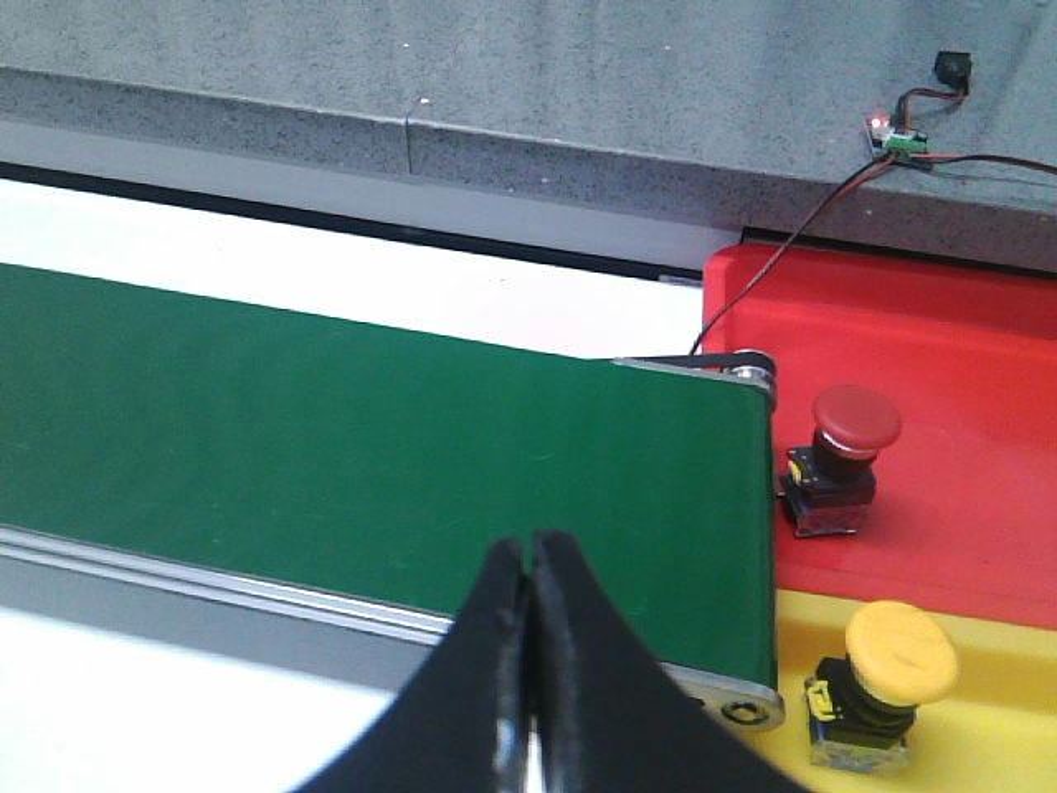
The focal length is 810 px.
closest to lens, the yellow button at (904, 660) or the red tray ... The yellow button.
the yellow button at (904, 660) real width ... 1.4 inches.
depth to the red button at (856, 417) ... 14.5 inches.
